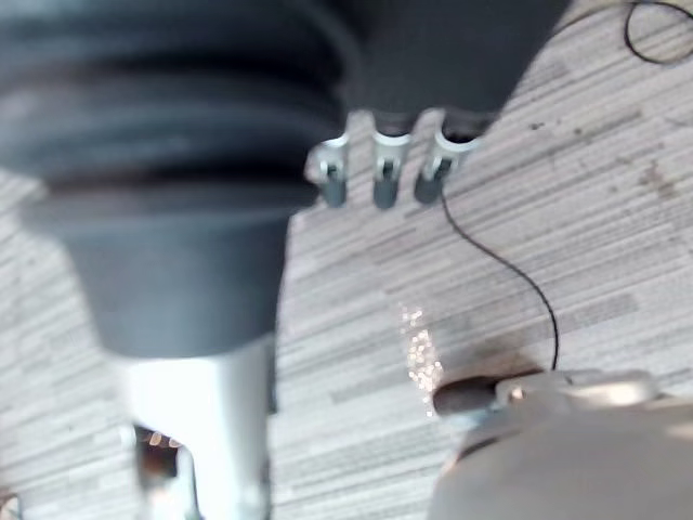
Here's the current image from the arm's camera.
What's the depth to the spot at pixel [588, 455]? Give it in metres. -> Looking through the camera, the spot at pixel [588, 455] is about 0.205 metres away.
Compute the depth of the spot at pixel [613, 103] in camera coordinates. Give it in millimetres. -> Seen from the camera, the spot at pixel [613, 103] lies at a depth of 565 millimetres.
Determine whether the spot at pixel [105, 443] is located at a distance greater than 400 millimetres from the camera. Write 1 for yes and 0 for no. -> 1
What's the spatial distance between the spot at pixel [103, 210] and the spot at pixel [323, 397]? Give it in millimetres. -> The segment joining the spot at pixel [103, 210] and the spot at pixel [323, 397] has a length of 632 millimetres.
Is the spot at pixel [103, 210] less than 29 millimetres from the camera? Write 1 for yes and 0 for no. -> 0
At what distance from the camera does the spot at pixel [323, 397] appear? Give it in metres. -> The distance from the camera to the spot at pixel [323, 397] is 0.625 metres.
